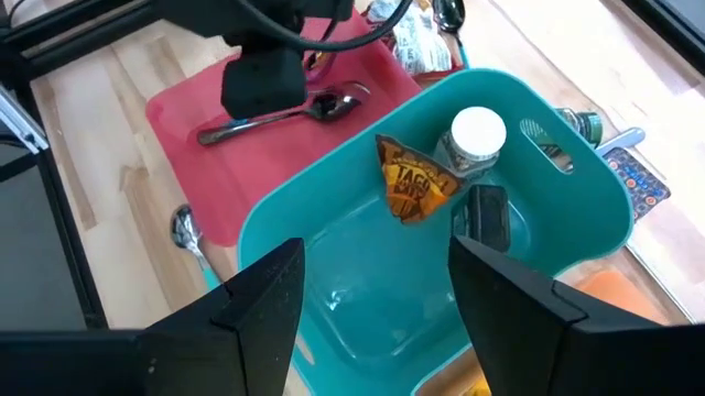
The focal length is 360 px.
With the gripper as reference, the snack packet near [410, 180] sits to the right.
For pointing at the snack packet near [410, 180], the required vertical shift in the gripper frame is down.
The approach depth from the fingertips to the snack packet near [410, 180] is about 21.5 cm.
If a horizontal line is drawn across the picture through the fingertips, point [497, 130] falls above it.
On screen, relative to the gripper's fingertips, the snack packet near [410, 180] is higher.
